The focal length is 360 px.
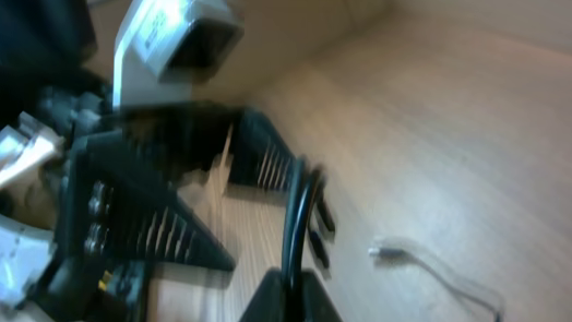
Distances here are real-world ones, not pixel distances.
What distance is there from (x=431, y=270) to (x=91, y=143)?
349 millimetres

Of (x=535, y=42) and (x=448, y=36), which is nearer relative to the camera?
(x=535, y=42)

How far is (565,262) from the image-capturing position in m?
0.316

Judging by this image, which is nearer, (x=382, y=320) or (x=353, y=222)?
(x=382, y=320)

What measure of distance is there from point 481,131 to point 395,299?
25.6 centimetres

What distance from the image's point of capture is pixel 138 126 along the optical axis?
0.191 metres

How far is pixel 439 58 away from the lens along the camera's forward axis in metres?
0.628

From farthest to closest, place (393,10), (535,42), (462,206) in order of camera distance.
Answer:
1. (393,10)
2. (535,42)
3. (462,206)

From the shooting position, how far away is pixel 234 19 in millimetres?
185

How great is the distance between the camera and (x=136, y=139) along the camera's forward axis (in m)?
0.191

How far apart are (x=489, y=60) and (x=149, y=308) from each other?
66.5 cm

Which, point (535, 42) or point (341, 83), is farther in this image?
point (341, 83)

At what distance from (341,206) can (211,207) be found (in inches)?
10.46

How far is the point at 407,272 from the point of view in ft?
1.262

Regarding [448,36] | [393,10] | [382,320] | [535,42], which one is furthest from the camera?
[393,10]

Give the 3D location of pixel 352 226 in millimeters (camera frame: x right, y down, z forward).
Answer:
(87, 86, 464)

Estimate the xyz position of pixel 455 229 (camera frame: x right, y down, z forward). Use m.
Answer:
(0.189, 0.077, 0.390)

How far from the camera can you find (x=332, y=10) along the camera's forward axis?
891mm

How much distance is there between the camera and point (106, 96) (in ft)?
0.687

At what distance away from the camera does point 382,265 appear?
1.327 ft

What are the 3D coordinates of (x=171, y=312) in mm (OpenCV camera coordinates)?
(-165, 220, 518)

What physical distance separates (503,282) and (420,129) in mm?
256

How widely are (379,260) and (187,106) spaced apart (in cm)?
30.1
